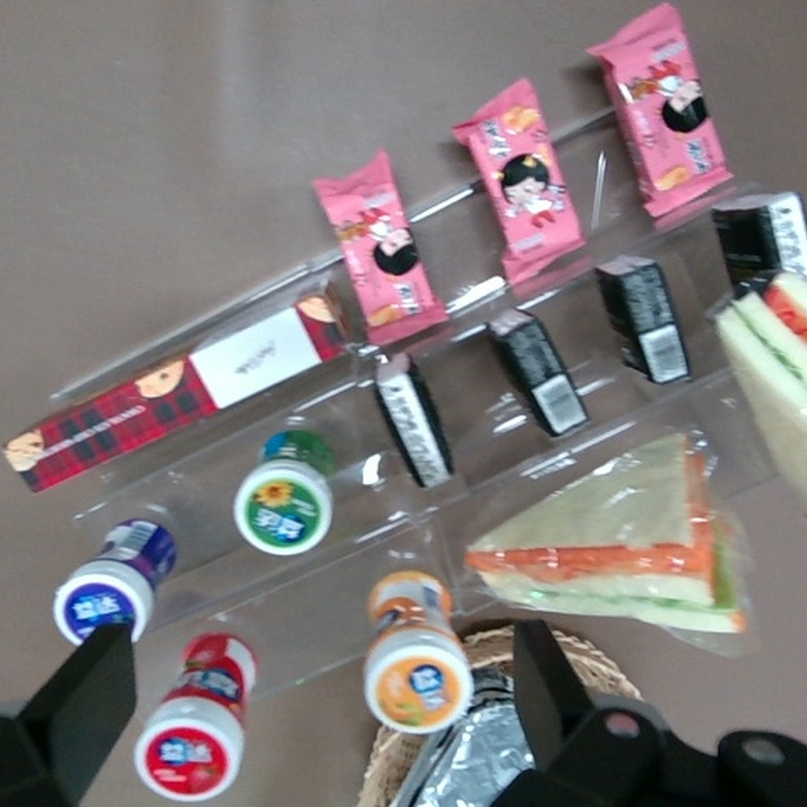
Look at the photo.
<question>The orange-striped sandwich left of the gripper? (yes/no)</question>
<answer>No.</answer>
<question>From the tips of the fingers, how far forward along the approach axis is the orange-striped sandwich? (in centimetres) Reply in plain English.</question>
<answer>The orange-striped sandwich lies ahead of the gripper tips, along the gripper axis, by 17 cm.</answer>
